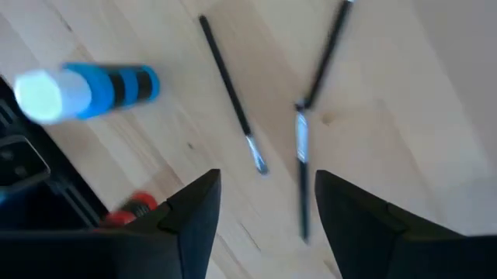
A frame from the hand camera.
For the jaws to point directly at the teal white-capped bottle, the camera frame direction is up.
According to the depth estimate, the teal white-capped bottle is 13.5 centimeters from the camera.
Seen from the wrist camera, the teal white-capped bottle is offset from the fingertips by 10.3 centimeters left.
